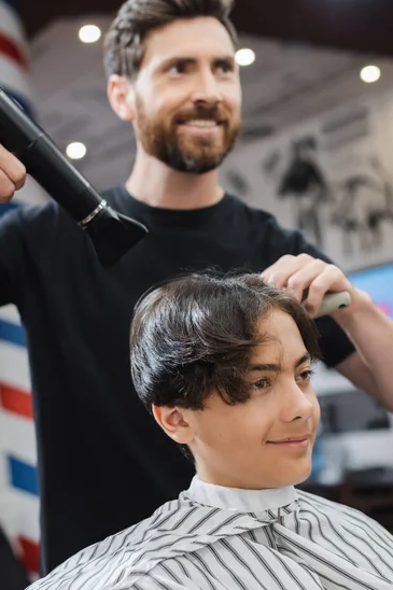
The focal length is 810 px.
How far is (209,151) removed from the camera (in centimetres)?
146

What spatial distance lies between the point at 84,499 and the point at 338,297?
558mm

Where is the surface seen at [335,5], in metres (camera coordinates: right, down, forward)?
(0.66, -1.38, 3.85)

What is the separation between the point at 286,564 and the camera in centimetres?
110

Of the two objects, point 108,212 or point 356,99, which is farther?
point 356,99

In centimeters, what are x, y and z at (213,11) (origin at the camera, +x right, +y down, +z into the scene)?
(3, -55, 158)

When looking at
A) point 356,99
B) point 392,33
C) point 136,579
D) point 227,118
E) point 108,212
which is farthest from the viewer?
point 356,99

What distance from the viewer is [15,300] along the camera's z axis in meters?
1.51

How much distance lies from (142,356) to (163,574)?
33 centimetres

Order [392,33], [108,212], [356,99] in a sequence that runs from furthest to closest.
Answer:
1. [356,99]
2. [392,33]
3. [108,212]

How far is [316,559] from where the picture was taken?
45.8 inches

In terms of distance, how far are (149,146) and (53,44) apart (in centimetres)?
316

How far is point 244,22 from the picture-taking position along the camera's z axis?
13.0 feet

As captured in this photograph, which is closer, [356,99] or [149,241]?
[149,241]

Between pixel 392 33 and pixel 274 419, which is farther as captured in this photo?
pixel 392 33

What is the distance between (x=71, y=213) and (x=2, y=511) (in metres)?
1.75

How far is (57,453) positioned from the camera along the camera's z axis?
56.8 inches

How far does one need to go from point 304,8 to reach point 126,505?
3.09m

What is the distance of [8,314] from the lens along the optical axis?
8.96ft

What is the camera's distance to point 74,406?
1438mm

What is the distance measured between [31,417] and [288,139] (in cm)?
377

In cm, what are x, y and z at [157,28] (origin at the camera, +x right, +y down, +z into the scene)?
(-7, -51, 156)

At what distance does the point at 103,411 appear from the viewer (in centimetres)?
141
